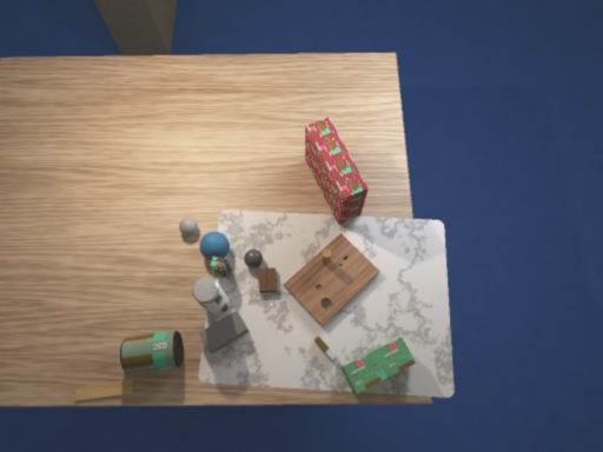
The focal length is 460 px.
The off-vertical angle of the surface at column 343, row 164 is 90°.
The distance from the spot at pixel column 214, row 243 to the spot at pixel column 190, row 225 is 87 millimeters.
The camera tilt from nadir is 21°.
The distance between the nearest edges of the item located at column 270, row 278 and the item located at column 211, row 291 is 69 millimeters.
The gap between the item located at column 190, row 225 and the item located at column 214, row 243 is 31 millimeters.
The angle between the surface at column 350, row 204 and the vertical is 0°.
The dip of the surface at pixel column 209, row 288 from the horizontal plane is 1°.
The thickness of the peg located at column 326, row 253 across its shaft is 19 millimeters.
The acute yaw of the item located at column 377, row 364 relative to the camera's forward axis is 66°.
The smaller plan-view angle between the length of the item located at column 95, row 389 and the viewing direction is 84°.
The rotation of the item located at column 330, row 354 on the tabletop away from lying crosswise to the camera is 48°.
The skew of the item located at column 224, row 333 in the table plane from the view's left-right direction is 32°.
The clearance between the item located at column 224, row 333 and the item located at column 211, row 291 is 17 millimeters.
